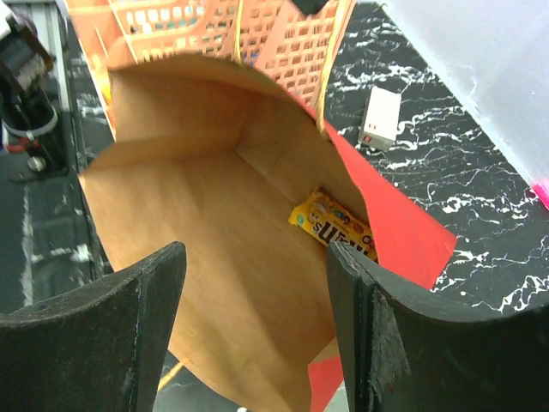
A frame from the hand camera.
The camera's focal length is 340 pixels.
depth from camera for the spot at (251, 356)
33.2 centimeters.
depth of the spot at (190, 395)
35.3 centimeters.
Taking 100 centimeters as the threshold, is the spot at (283, 227) beyond it from the camera? Write 1 for yes and 0 for no.
0
Do you think the spot at (256, 327) or the spot at (533, 16) is closer to the camera?
The spot at (256, 327).
Range to the spot at (427, 120)?
63.9 centimeters.
How far do you reckon the spot at (190, 395) is from the spot at (283, 227)?
22.5 centimeters.
